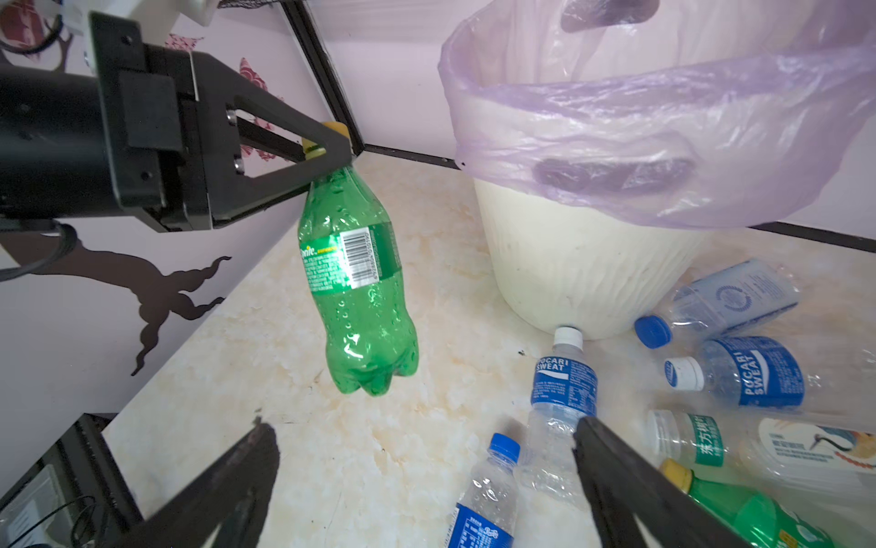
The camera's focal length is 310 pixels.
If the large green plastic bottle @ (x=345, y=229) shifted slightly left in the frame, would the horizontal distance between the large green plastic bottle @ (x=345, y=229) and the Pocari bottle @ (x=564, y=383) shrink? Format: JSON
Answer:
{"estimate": "no"}
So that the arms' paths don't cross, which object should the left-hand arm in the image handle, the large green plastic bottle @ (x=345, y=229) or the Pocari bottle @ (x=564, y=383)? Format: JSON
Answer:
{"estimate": "the large green plastic bottle"}
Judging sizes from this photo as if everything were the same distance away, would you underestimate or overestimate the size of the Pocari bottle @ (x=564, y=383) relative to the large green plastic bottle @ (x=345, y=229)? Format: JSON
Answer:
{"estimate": "underestimate"}
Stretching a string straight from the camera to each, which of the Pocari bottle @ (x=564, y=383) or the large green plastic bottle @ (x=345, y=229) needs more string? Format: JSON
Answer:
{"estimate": "the Pocari bottle"}
